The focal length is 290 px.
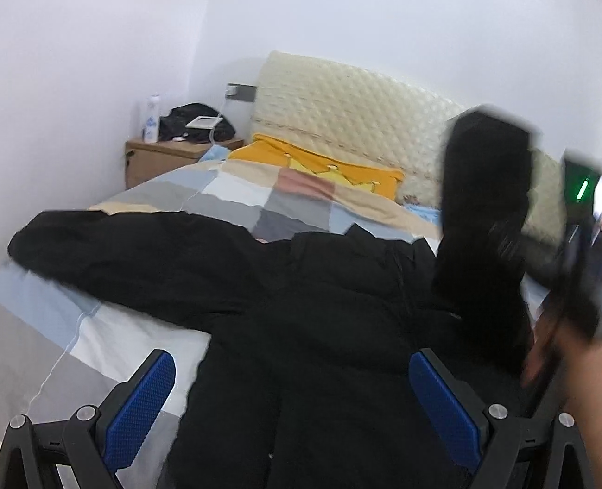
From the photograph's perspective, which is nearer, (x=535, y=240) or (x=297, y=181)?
(x=535, y=240)

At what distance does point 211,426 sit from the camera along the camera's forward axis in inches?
7.35

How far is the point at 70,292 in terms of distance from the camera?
1.069 ft

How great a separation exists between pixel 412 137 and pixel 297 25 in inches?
30.00

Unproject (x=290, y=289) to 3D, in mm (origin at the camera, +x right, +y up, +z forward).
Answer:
(-16, -67, 420)

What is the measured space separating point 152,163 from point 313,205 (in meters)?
0.75

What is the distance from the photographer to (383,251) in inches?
22.64

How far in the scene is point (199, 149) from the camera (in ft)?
3.50

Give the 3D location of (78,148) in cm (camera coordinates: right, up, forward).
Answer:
(-86.5, 40.0, 82.1)

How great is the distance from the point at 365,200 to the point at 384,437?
73.4 centimetres

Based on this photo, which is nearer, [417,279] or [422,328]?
[422,328]

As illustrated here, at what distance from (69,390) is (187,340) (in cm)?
17.3

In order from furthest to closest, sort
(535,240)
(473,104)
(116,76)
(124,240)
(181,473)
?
(473,104) → (116,76) → (124,240) → (535,240) → (181,473)

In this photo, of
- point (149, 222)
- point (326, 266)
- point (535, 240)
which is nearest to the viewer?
point (535, 240)

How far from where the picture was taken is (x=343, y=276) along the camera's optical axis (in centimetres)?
48.5

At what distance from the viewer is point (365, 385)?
292mm

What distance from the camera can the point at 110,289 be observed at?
0.33m

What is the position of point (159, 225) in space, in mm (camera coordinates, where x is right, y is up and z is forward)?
(-232, 35, 427)

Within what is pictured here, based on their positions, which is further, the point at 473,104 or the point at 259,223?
the point at 473,104

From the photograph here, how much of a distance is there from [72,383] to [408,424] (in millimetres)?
382

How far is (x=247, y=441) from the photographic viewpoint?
0.19m

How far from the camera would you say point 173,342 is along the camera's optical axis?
0.32 m

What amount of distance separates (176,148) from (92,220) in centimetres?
72.6
